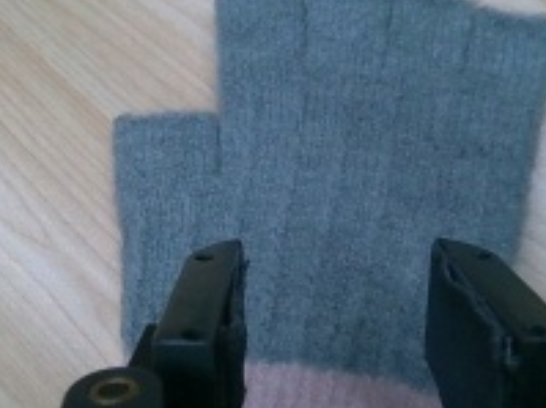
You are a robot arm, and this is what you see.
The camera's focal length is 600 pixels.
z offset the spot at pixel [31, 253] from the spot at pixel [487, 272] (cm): 8.1
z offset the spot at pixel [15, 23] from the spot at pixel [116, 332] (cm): 2.9
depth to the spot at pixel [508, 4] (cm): 16.5
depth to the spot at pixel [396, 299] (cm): 14.7
